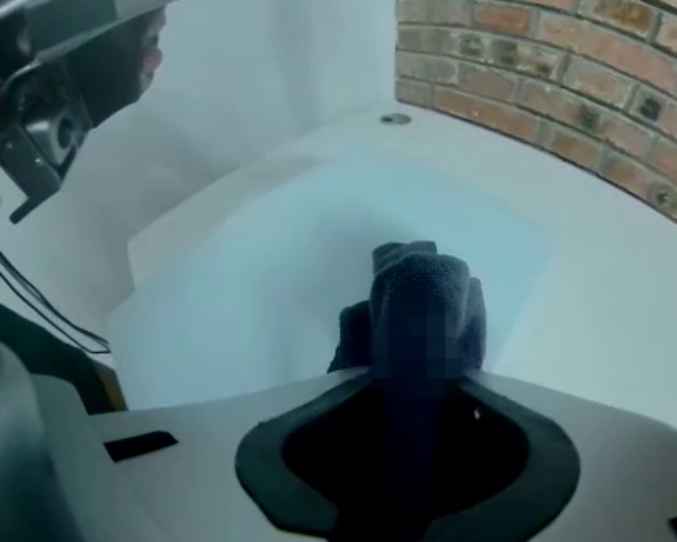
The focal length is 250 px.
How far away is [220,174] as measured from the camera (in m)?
0.436

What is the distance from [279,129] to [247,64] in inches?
5.15

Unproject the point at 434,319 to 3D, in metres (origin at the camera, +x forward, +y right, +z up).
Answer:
(0.091, 0.036, -0.019)

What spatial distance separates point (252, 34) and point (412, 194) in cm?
37.0

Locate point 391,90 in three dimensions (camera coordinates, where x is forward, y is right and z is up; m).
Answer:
(0.510, 0.108, 0.436)

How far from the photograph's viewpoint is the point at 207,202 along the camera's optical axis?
381 millimetres

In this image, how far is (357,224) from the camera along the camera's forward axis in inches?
11.71

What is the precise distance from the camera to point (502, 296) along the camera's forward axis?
8.28 inches

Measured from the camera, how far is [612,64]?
0.146 metres

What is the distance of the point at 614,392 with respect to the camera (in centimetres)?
13.0

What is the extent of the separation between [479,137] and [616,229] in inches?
11.46

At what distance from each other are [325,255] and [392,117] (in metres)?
0.377

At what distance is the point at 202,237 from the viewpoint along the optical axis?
334 millimetres

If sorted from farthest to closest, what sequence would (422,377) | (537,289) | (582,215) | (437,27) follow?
1. (437,27)
2. (582,215)
3. (537,289)
4. (422,377)

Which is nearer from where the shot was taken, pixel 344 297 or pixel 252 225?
pixel 344 297

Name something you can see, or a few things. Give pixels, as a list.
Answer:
- dark cloth (416, 306)

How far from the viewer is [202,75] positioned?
317 millimetres

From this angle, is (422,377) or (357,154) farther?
(357,154)
